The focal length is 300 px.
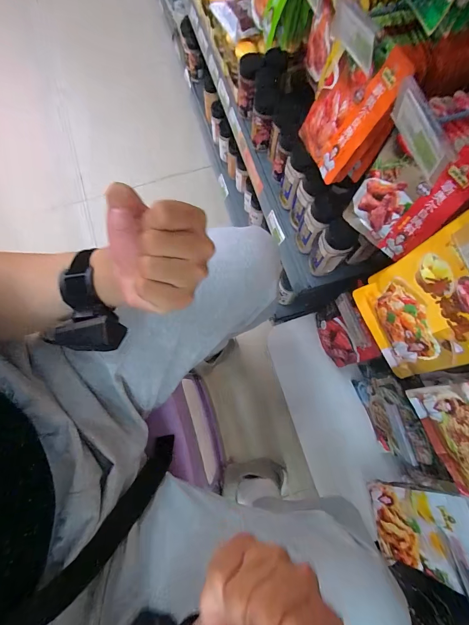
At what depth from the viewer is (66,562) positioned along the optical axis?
12.38 inches

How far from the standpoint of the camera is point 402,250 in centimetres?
44.5

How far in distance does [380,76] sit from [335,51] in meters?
0.12

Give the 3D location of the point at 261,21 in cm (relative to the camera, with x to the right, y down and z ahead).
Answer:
(4.9, -53.6, 55.2)

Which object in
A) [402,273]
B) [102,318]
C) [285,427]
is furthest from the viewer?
[285,427]

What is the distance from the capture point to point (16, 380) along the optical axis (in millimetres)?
356

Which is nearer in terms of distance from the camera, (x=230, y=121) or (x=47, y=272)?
(x=47, y=272)

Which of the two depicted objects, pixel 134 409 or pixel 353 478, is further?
pixel 353 478

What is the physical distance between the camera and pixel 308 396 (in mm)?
914

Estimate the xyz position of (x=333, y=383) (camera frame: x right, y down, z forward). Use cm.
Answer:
(29.1, 21.0, 88.6)

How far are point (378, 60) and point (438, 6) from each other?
0.327ft

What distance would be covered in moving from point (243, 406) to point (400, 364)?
0.58 metres

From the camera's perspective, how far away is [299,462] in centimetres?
86.0

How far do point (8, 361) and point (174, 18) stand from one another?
1.27 metres

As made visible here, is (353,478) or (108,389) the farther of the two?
(353,478)

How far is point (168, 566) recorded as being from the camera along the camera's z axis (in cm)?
34.8

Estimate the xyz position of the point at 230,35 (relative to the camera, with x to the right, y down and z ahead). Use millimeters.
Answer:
(-9, -602, 651)

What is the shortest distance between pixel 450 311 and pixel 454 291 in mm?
26

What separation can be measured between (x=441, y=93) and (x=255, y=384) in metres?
0.78

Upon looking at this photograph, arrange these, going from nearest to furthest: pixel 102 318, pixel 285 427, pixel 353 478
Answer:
pixel 102 318, pixel 353 478, pixel 285 427

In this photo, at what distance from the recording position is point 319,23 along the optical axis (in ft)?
1.56

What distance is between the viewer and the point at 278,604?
0.19 m

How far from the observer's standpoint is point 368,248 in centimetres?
58.9
